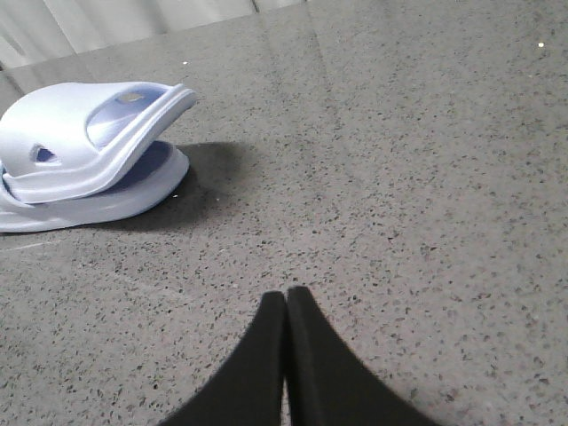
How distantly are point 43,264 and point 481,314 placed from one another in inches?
11.64

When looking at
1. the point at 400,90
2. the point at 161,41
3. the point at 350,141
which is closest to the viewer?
the point at 350,141

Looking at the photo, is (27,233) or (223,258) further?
(27,233)

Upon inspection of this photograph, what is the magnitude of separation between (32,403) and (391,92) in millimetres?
308

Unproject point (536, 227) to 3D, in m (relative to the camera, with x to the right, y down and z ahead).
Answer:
(0.118, 0.011, 0.208)

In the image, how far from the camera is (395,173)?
26.9cm

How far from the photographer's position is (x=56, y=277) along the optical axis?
306mm

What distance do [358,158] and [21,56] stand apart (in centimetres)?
81.3

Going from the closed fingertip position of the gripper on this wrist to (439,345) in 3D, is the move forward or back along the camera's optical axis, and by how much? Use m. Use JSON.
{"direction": "forward", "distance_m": 0.064}

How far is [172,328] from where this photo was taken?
9.30 inches

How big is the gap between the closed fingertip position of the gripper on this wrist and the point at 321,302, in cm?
10.3

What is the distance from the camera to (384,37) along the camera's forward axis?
41.1cm

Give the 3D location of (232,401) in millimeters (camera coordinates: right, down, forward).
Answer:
(-8, 30, 67)

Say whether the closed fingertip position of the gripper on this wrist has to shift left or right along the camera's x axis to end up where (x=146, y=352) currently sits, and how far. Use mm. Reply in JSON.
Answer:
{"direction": "left", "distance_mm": 75}

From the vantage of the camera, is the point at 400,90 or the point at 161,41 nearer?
the point at 400,90

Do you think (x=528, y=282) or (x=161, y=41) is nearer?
(x=528, y=282)

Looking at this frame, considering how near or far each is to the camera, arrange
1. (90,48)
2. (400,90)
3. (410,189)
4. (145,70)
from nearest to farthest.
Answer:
(410,189) → (400,90) → (145,70) → (90,48)

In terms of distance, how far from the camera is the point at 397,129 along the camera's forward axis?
11.87 inches

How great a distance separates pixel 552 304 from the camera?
0.586 ft

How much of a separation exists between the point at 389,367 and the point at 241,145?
0.729 ft

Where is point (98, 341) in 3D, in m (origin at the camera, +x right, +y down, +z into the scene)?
(-0.107, 0.078, 0.248)

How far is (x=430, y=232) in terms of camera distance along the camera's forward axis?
22.6 centimetres

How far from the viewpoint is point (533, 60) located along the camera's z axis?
30.6 cm

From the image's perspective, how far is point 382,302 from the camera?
206 millimetres

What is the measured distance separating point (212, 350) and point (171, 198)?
0.480ft

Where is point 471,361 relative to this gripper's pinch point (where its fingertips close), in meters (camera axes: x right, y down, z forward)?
(0.072, 0.030, 0.056)

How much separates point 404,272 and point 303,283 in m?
0.052
